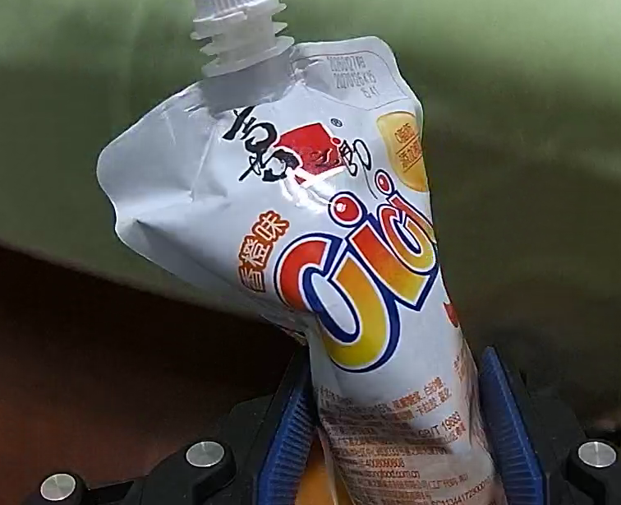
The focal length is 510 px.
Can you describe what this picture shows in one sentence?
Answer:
A crumpled white pouch with a spout and colourful Cici lettering is held between two blue-padded gripper jaws, with a blurry green and dark brown background behind it.
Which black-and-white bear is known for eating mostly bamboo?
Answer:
The giant panda is known for eating mostly bamboo.
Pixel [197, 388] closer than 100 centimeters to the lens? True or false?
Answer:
true
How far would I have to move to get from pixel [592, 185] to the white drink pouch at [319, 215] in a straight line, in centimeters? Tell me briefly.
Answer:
roughly 17.6 centimeters
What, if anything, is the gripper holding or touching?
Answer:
It is holding a white spouted Cici pouch.
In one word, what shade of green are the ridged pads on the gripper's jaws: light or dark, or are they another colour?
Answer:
Blue.
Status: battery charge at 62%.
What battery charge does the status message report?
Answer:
The battery charge is 62%.
